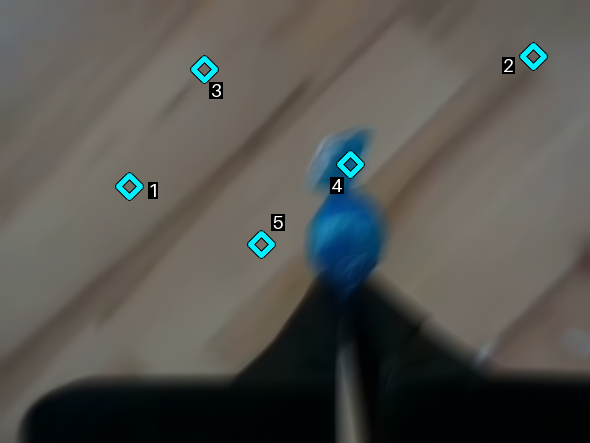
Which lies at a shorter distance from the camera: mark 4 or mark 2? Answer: mark 4
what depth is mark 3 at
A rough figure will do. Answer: 185 mm
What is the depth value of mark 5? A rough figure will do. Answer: 185 mm
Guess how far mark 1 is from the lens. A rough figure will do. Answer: 188 mm
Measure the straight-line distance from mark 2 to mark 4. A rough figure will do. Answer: 139 mm
